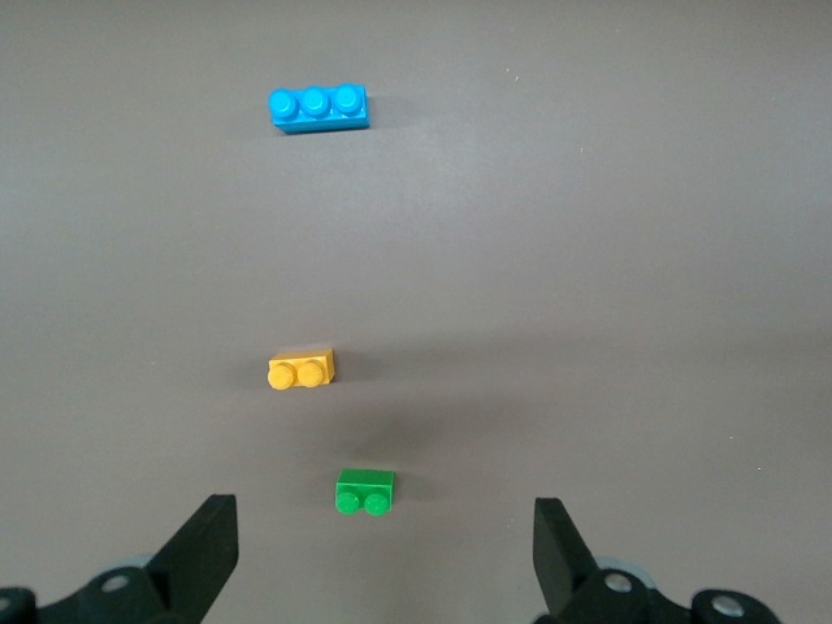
the green two-stud brick at (364, 492) longest visible dimension (mm): 64
width of the green two-stud brick at (364, 492) in scene (mm): 45
the yellow block at (303, 369) camera distance (mm): 535
the blue three-stud brick at (317, 104) camera distance (mm): 496
